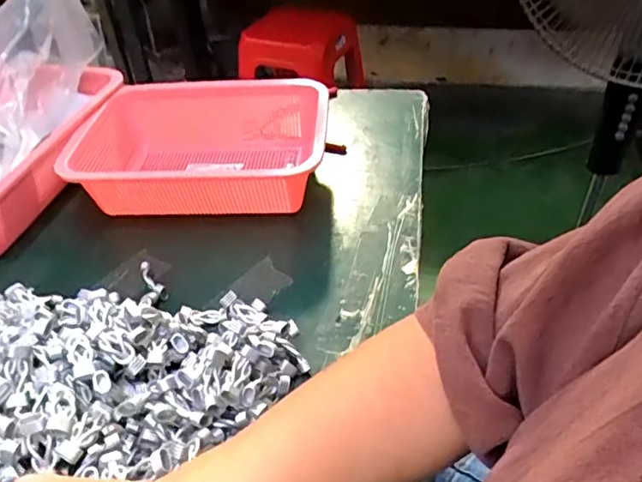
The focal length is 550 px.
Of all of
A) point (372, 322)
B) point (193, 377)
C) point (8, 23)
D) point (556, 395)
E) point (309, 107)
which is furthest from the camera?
point (309, 107)

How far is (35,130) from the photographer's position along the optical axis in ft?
2.212

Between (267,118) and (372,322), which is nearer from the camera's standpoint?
(372,322)

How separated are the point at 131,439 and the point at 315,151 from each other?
0.947ft

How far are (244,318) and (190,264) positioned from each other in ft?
0.322

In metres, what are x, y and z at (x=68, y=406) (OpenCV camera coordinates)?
(-0.158, 0.104, 0.345)

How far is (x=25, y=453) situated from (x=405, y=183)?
43.6 centimetres

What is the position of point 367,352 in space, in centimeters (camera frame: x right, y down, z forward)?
(2.8, 6.8, 33.6)

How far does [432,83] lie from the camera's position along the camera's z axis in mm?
2420

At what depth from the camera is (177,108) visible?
2.150 ft

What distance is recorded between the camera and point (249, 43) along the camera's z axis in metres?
1.568

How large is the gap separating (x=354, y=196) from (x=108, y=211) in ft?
0.855

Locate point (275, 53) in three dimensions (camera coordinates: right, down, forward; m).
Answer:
(-0.126, -0.522, 1.535)

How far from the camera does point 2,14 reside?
53.5cm

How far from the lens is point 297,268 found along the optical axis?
1.712 ft

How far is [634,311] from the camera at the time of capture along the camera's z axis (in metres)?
0.222

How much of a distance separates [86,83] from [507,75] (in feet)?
6.927

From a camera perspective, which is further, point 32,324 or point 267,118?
point 267,118

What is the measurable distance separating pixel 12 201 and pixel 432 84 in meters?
2.135

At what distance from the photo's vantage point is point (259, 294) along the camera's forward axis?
19.60 inches

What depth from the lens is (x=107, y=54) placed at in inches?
72.29

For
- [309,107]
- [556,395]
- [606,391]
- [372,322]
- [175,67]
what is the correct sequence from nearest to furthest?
[606,391]
[556,395]
[372,322]
[309,107]
[175,67]

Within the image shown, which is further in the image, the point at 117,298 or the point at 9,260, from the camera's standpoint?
the point at 9,260
